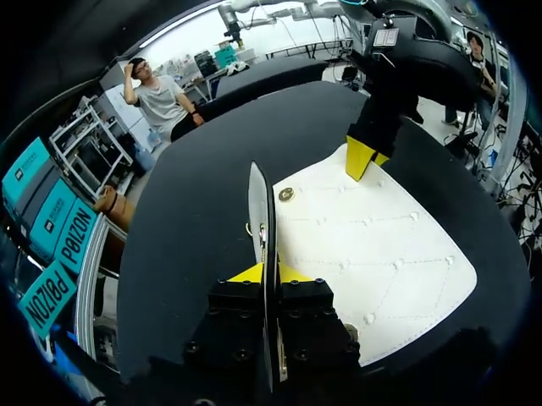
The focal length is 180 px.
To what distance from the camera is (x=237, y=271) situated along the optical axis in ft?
0.65

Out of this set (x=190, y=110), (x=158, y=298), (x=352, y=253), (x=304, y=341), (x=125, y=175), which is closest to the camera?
(x=304, y=341)

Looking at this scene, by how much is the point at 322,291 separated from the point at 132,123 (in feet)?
14.53

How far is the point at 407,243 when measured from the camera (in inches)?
4.07

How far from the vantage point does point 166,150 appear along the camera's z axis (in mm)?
578

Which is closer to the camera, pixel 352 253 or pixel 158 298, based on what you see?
pixel 352 253

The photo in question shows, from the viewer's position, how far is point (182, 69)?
313.5 centimetres

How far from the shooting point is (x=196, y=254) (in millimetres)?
232

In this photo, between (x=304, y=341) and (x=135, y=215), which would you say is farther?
(x=135, y=215)

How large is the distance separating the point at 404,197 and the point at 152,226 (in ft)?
1.34

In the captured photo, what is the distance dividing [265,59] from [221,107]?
3.80 metres

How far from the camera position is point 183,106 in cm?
125.7

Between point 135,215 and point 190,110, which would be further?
point 190,110

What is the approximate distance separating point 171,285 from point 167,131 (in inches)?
55.11

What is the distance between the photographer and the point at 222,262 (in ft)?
0.69

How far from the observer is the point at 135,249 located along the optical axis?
0.29 m

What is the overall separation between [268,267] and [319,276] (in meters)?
0.05

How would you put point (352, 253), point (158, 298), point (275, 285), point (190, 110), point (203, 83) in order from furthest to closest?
point (203, 83)
point (190, 110)
point (158, 298)
point (352, 253)
point (275, 285)

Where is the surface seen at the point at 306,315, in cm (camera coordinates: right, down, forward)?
(1.6, 5.2, 6.8)

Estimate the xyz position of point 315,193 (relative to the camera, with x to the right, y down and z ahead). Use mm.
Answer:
(45, -8, 177)

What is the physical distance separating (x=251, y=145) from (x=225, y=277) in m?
0.27

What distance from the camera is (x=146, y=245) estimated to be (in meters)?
0.28

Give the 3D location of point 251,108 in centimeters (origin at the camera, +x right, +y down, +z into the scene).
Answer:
(-5.9, -29.5, 51.6)
